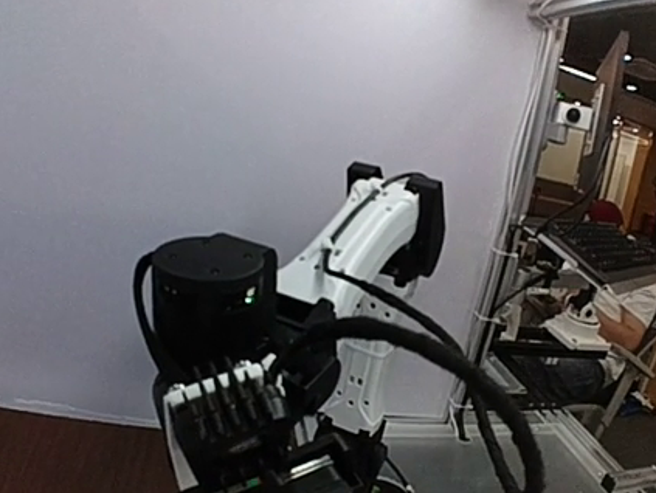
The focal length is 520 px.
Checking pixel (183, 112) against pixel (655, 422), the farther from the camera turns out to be pixel (655, 422).
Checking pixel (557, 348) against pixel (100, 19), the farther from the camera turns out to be pixel (557, 348).
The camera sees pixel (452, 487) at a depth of 28.0 in.
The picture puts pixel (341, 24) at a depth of 27.1 in.
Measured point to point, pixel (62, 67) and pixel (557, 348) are 50.5 in apart.
